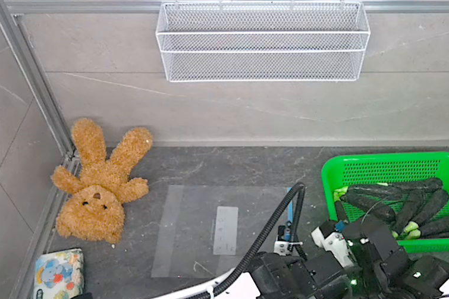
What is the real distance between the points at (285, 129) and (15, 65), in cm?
69.8
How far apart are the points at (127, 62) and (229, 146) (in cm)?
34.8
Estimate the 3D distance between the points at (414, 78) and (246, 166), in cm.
49.1
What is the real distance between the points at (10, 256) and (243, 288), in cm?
71.5
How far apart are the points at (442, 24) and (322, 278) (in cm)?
72.8
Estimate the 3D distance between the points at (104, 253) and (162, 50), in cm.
48.1
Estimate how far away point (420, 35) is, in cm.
101.6
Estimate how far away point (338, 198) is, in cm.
107.9
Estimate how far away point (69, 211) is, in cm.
98.4
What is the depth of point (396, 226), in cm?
102.3
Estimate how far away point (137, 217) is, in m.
1.076
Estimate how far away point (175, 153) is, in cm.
121.9
